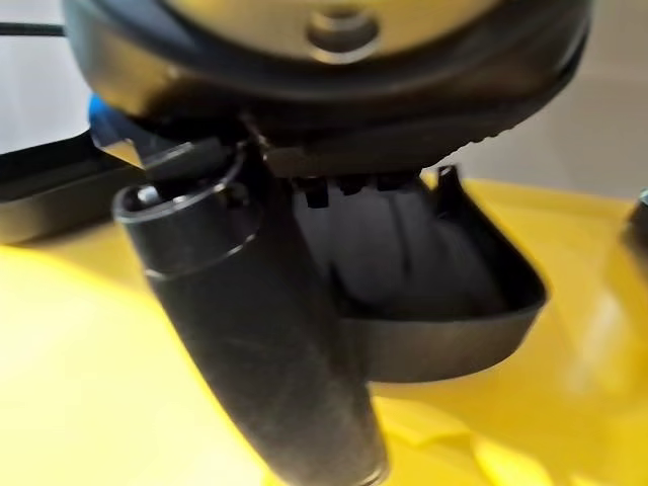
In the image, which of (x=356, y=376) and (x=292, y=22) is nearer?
(x=292, y=22)

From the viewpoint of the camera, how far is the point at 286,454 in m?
0.081

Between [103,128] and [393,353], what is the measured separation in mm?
118

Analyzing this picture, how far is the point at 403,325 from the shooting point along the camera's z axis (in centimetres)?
12.2

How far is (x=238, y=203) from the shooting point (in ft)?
0.188

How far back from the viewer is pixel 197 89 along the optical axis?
0.161 feet

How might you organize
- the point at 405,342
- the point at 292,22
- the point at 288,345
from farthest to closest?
the point at 405,342
the point at 288,345
the point at 292,22

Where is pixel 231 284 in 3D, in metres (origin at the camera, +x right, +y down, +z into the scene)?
(-0.018, 0.006, 0.060)

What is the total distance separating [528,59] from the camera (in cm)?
4.8

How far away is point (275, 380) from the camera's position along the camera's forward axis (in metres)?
0.071

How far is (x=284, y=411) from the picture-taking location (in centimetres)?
7.5

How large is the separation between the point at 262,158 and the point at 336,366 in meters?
0.053

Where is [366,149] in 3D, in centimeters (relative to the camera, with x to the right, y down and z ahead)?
(0.9, -2.2, 6.5)

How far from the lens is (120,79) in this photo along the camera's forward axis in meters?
0.050

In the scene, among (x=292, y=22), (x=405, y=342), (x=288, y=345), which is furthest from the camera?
(x=405, y=342)

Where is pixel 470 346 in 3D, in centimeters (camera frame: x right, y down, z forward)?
(6.4, 4.1, 13.0)

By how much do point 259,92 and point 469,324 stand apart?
116 millimetres

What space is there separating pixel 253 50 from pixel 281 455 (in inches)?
3.61

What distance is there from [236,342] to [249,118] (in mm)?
45

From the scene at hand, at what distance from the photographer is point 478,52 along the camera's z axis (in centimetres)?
4.6

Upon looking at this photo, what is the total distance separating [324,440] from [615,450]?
0.142 metres

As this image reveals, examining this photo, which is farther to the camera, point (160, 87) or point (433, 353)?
point (433, 353)

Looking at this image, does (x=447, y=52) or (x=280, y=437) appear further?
(x=280, y=437)
